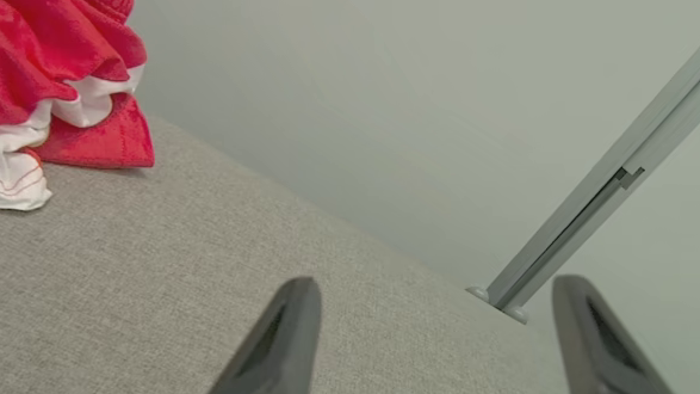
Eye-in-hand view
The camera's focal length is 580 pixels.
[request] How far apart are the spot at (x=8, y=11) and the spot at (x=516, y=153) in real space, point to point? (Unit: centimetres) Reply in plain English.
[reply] Straight line: 55.1 centimeters.
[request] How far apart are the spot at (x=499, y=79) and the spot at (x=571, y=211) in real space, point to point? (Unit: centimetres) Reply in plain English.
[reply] Straight line: 20.6 centimeters.
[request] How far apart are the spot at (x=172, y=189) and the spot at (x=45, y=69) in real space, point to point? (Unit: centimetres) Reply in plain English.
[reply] Straight line: 9.4 centimeters.
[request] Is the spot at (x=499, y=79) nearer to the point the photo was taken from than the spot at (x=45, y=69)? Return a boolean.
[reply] False
